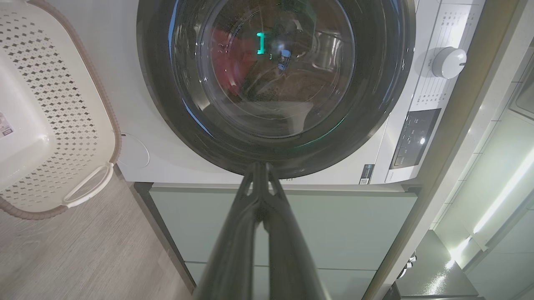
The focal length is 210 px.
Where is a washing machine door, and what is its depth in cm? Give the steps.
Position in the image: (183, 121)
Edge pixels: (148, 89), (402, 89)
Span in the image = 402 - 148 = 254 px
Physical span ≈ 48.2 cm
Depth = focal length × physical span / span in the image = 210 × 48.2 / 254 = 39.9 cm
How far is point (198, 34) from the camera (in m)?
0.37
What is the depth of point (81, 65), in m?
0.35
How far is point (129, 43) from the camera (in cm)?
38.6
